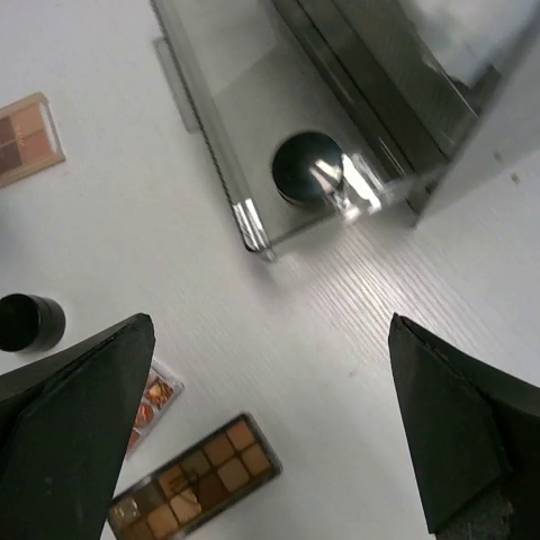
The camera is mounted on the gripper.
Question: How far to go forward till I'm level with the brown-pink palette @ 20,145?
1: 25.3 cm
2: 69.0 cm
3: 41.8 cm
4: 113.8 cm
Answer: 1: 25.3 cm

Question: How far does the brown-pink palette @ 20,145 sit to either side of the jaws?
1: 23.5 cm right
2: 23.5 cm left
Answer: 2: 23.5 cm left

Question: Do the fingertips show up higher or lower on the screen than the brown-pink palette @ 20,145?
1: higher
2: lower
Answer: 2: lower

